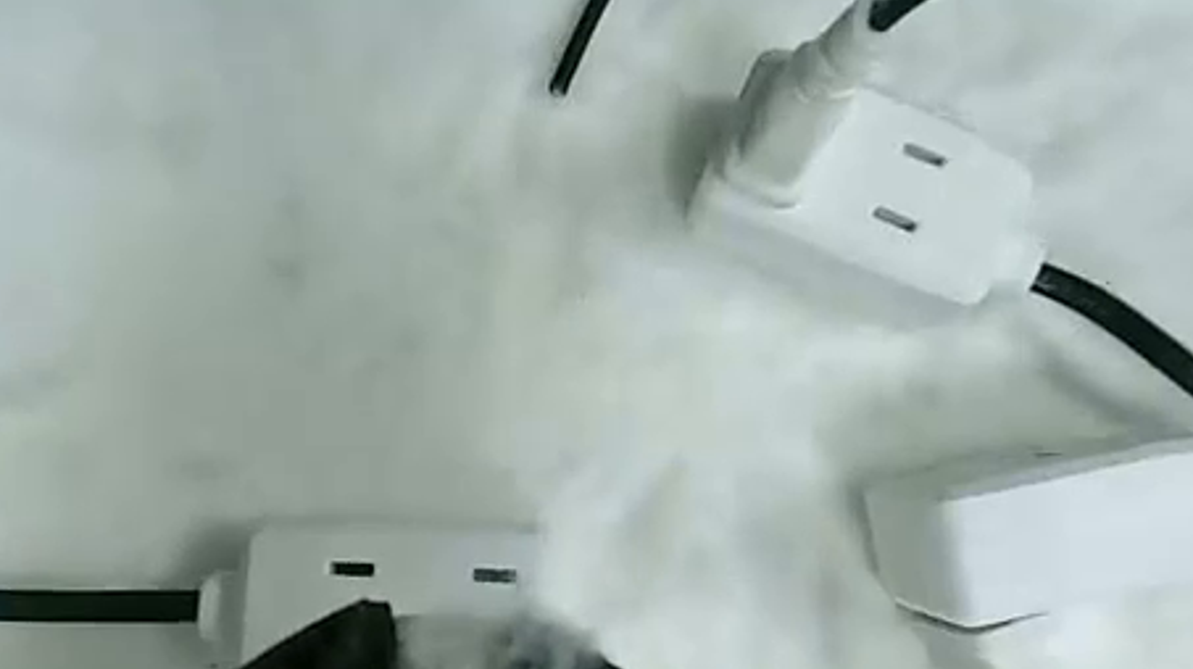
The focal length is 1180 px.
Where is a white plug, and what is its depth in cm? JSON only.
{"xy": [986, 541], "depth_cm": 17.1}
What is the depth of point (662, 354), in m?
0.207
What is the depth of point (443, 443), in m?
0.204
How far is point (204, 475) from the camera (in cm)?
20.2
